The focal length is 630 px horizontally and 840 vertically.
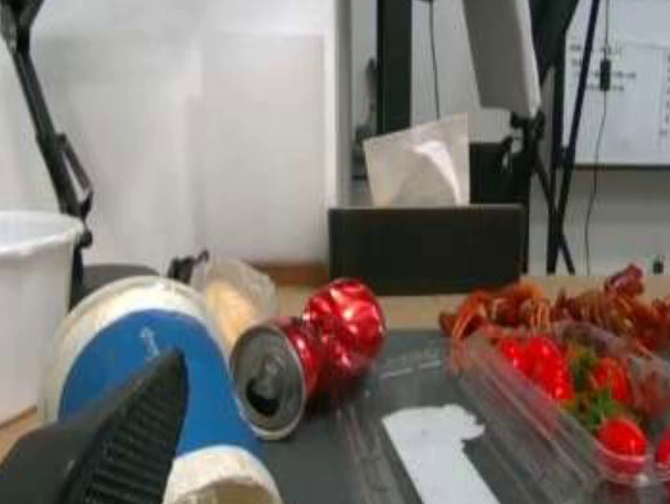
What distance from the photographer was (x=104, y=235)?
0.854 m

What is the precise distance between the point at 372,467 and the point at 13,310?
9.48 inches

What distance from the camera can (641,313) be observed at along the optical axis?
533mm

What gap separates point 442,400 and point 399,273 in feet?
1.043

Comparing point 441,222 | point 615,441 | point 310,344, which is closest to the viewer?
point 615,441

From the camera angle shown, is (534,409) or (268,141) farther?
(268,141)

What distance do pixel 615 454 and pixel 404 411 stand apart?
13.8cm

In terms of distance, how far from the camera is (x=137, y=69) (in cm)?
82.9

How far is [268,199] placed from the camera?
0.790m

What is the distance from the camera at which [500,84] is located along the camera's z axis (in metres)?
1.442

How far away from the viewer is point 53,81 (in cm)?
83.4

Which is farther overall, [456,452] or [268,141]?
[268,141]

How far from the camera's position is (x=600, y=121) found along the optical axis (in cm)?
250.3

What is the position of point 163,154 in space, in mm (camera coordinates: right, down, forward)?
(-222, -94, 839)

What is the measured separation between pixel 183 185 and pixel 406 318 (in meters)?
0.359

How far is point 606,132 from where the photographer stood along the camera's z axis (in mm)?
2508

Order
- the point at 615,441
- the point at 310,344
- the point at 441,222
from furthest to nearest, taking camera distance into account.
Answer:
the point at 441,222, the point at 310,344, the point at 615,441

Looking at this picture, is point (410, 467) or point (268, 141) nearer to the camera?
point (410, 467)

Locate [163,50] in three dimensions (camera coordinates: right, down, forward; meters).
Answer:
(-0.217, -0.191, 0.825)

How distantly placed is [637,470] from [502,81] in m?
1.243

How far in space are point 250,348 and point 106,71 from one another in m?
0.553

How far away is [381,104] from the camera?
97.0 cm

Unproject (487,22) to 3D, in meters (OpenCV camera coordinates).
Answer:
(0.359, -0.403, 1.461)
